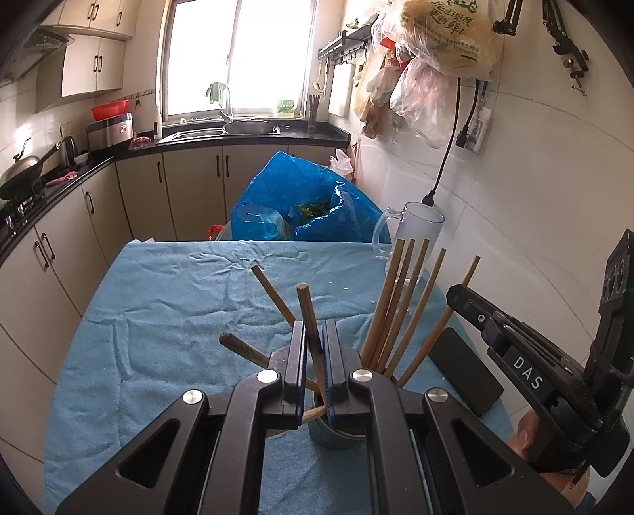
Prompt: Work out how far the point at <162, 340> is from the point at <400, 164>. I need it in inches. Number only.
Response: 34.1

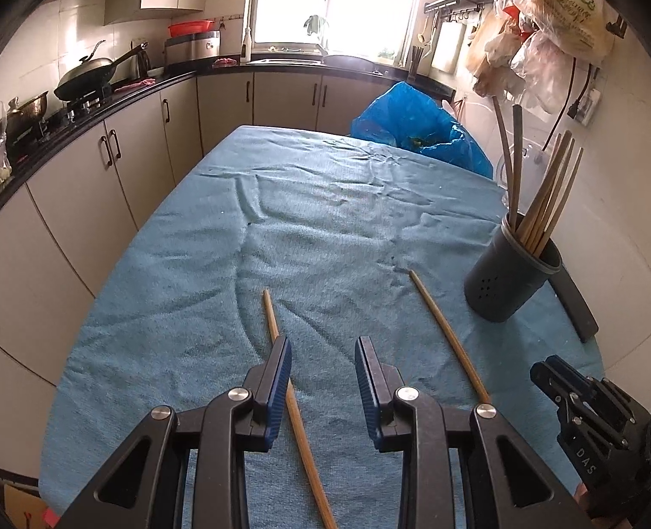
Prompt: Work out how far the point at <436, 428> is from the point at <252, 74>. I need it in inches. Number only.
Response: 61.7

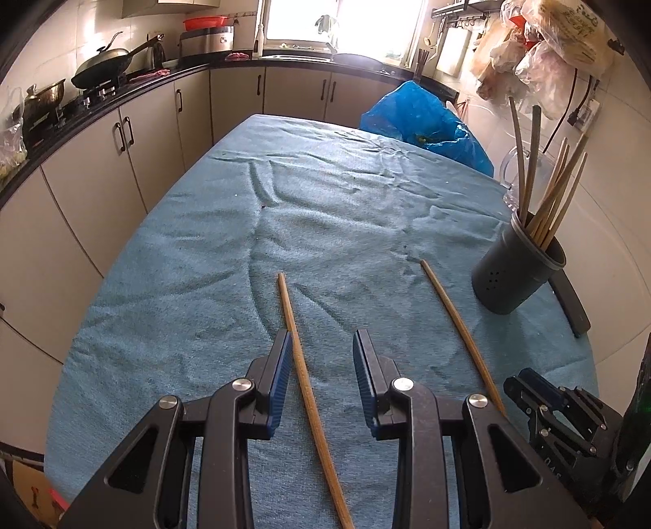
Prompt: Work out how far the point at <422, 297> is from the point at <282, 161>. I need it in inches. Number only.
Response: 10.8

